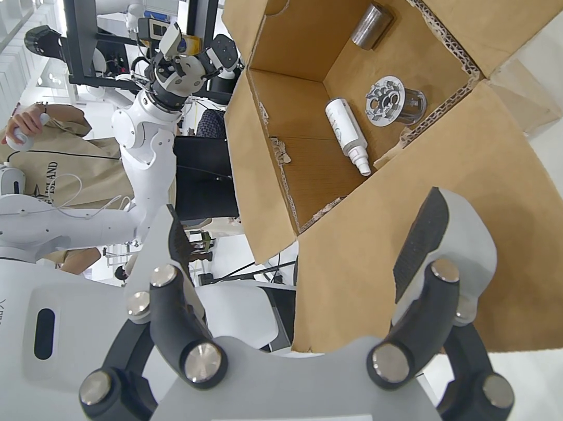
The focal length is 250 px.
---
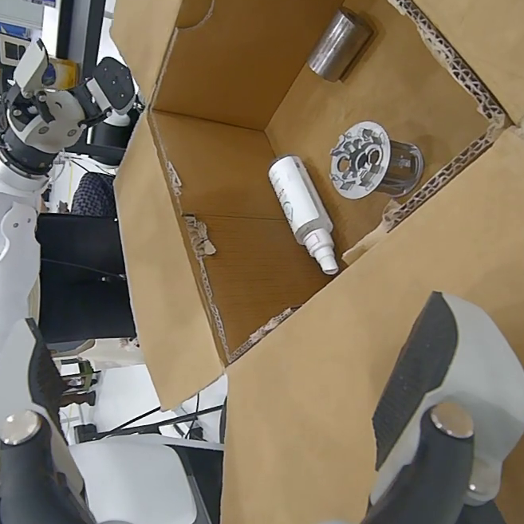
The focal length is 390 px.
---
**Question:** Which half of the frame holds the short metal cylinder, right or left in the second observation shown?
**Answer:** right

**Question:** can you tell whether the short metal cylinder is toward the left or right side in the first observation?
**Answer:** right

